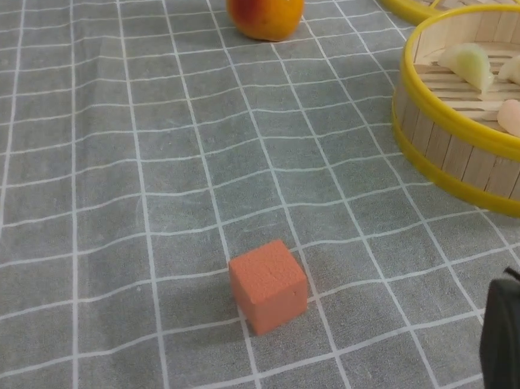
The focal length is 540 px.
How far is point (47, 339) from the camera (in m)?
0.319
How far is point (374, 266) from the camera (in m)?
0.370
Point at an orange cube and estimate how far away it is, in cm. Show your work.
Position in the image: (268, 280)
Endpoints: (251, 251), (288, 321)
Size in the image = √((288 - 251)² + (321 - 251)²) = 79 px
Physical size ≈ 4.9 cm
Depth = focal length × physical size / size in the image = 540 × 4.9 / 79 = 33.5 cm
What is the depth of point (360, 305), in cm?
34.7
